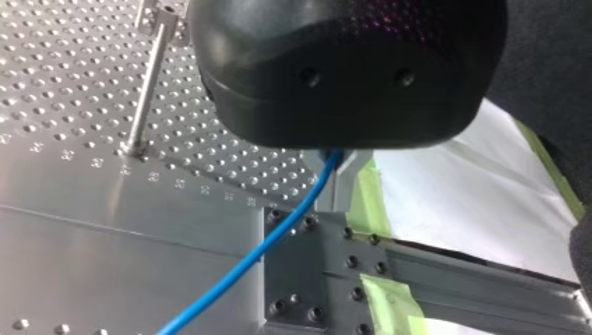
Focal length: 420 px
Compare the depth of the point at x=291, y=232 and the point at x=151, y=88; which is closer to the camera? The point at x=151, y=88 is closer to the camera.
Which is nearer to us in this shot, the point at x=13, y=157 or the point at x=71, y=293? The point at x=71, y=293.
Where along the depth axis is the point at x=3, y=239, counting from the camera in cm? About 25.0 cm from the camera.
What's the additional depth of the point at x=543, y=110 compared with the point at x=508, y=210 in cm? By about 21.6 cm.
